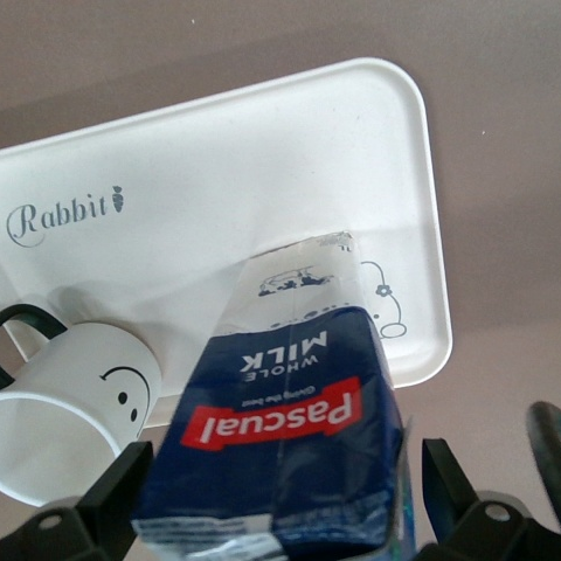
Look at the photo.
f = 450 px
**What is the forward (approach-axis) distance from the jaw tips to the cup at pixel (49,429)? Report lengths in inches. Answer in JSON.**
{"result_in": 5.1}

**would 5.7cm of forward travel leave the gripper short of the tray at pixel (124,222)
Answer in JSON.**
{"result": true}

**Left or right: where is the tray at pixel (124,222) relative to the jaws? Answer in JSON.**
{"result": "left"}

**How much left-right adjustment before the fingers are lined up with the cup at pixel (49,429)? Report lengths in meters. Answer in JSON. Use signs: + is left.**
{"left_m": 0.166}

